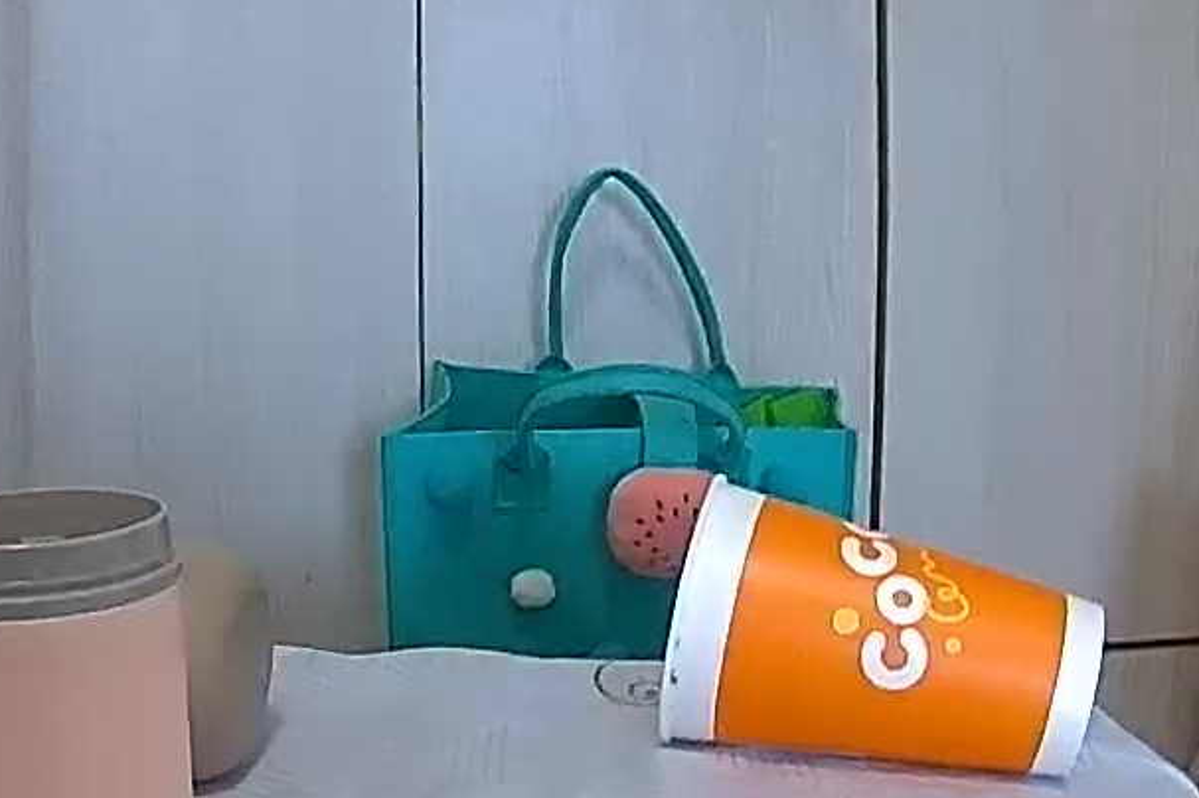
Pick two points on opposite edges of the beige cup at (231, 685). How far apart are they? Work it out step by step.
Actual size ≈ 7.0 cm
Edges: (222, 547), (238, 776)
Apparent size = √((238 - 222)² + (776 - 547)²) = 230 px
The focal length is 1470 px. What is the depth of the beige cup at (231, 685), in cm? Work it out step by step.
Distance = focal length · actual size / apparent size = 1470 · 7.0 / 230 = 44.7 cm
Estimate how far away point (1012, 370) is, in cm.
110.4
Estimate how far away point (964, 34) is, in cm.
104.1
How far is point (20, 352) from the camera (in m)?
1.042
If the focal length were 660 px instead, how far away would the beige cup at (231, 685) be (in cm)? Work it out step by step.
Distance = focal length · actual size / apparent size = 660 · 7.0 / 230 = 20.1 cm
